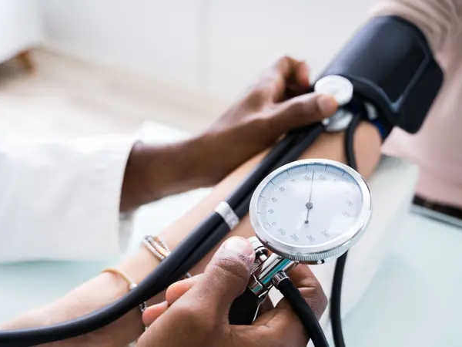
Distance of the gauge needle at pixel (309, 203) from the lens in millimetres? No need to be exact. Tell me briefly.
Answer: 432 mm.
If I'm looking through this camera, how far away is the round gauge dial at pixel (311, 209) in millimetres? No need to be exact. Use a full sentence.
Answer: The round gauge dial at pixel (311, 209) sits about 430 mm away.
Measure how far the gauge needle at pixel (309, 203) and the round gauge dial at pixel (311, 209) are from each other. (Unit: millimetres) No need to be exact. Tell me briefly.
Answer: Just about 4 mm.
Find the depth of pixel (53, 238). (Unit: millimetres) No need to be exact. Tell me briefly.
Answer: Maybe 599 mm.
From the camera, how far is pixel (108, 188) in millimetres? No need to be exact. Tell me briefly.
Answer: Estimated at 600 mm.
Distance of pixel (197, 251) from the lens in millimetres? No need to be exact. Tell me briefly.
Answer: Pixel (197, 251) sits about 494 mm away.
